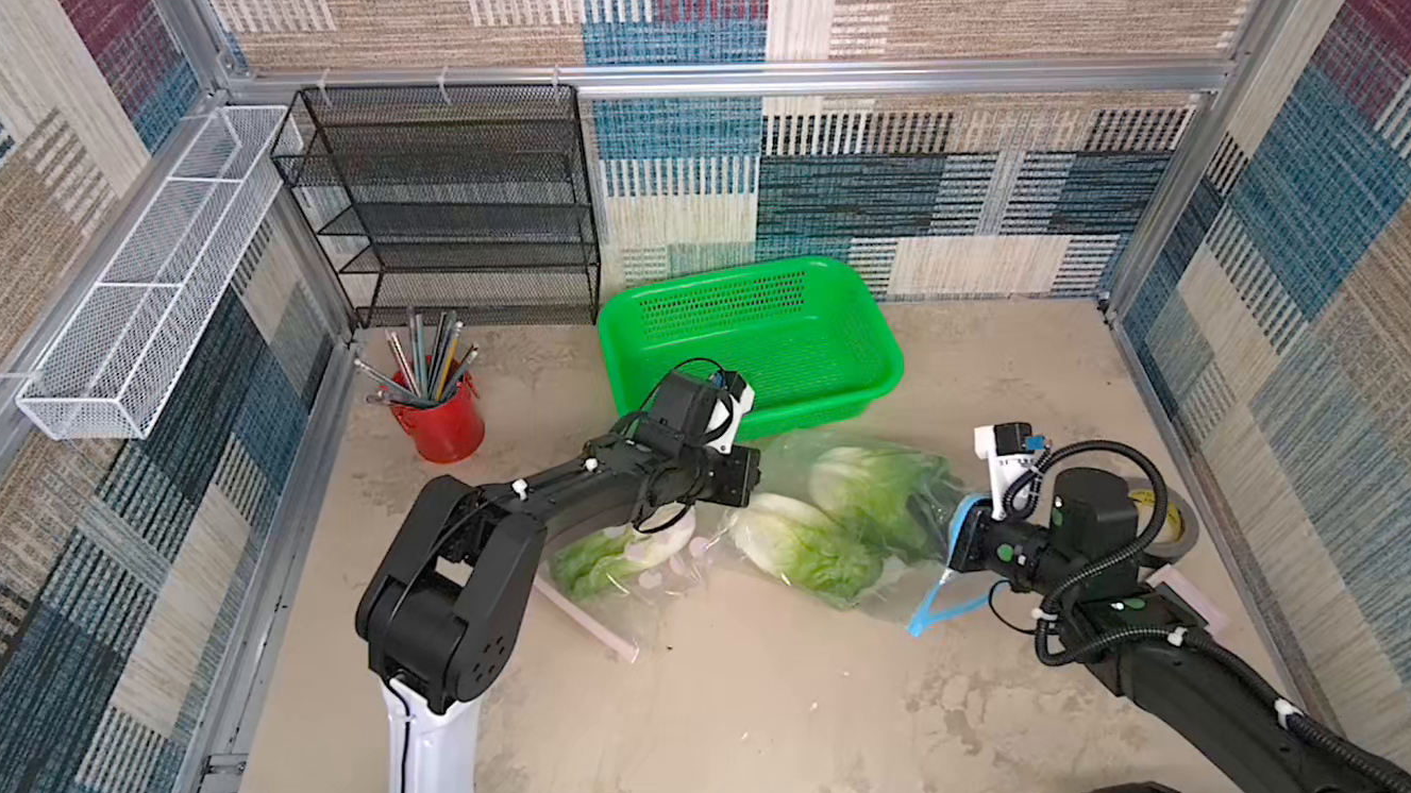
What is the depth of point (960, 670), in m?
0.88
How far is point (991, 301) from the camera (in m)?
1.26
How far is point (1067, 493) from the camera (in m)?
0.67
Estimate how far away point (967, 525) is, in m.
0.74
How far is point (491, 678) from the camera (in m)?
0.55
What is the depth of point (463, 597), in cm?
54.4
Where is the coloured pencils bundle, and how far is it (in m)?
(441, 372), 1.023 m
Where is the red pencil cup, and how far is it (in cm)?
(449, 431), 106.0 cm
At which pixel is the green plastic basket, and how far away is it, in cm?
(801, 338), 119.0 cm
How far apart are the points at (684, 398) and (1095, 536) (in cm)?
37.6
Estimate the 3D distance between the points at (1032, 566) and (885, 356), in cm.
39.6
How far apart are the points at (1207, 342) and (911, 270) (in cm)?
40.1
